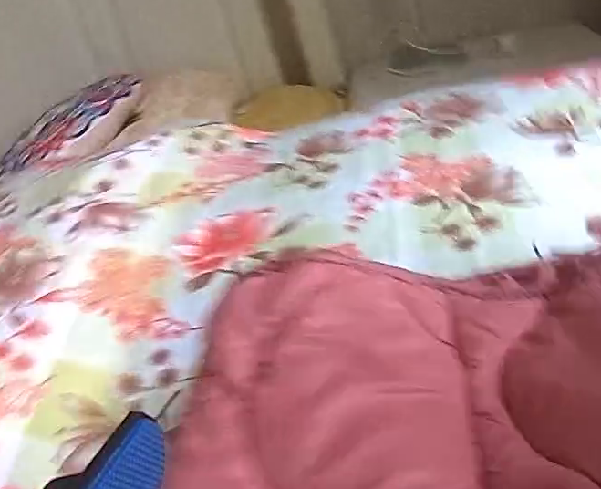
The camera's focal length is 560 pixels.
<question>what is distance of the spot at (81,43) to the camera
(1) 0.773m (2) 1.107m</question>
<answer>(2)</answer>
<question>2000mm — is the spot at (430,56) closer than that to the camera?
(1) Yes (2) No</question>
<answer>(1)</answer>
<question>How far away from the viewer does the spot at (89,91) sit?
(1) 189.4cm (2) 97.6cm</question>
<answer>(2)</answer>
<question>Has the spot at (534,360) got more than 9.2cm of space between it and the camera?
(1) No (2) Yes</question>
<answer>(2)</answer>
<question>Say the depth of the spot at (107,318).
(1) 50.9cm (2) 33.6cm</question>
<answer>(2)</answer>
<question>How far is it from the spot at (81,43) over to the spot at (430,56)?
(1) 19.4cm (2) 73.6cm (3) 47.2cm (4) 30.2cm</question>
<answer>(2)</answer>
